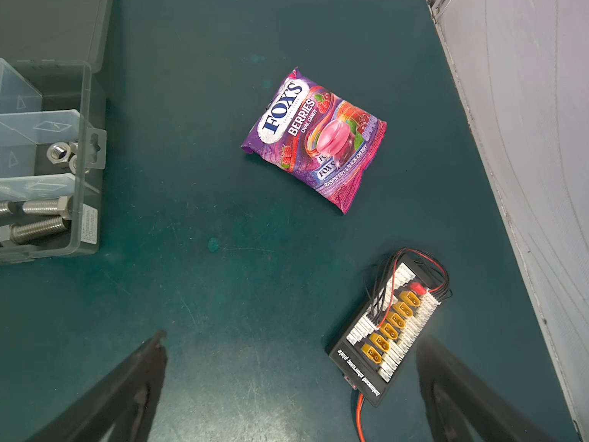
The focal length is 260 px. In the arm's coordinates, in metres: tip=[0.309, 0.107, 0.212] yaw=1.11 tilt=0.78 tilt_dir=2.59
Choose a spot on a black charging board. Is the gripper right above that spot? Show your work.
Black charging board: at (388, 332)
Where the gripper would land: (272, 313)
Gap right in the picture ≈ 0.122 m
Gap up in the picture ≈ -0.017 m
Picture right, in the arm's axes = (cos(yaw), sin(yaw)) = (cos(1.11), sin(1.11)) = (0.445, 0.896)
Picture up, in the arm's axes = (-sin(yaw), cos(yaw)) = (-0.896, 0.445)
Move = gap right * picture right + gap up * picture up = 0.122 * (0.445, 0.896) + (-0.017) * (-0.896, 0.445) = (0.070, 0.102) m
Goal = tip + move = (0.309, 0.107) + (0.070, 0.102) = (0.379, 0.209) m
Length of the move = sqrt(0.070^2 + 0.102^2) = 0.124 m
Lined up (within 0.02 m)? 0.124 >= 0.02, so no
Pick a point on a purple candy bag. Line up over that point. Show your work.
Purple candy bag: at (312, 141)
Where the gripper would land: (272, 313)
Gap right in the picture ≈ 0.044 m
Gap up in the picture ≈ 0.184 m
Picture right, in the arm's axes = (cos(yaw), sin(yaw)) = (cos(1.11), sin(1.11)) = (0.445, 0.896)
Picture up, in the arm's axes = (-sin(yaw), cos(yaw)) = (-0.896, 0.445)
Move = gap right * picture right + gap up * picture up = 0.044 * (0.445, 0.896) + 0.184 * (-0.896, 0.445) = (-0.145, 0.121) m
Goal = tip + move = (0.309, 0.107) + (-0.145, 0.121) = (0.164, 0.228) m
Length of the move = sqrt((-0.145)^2 + 0.121^2) = 0.189 m
Lined up before the move (within 0.02 m)? 0.189 >= 0.02, so no
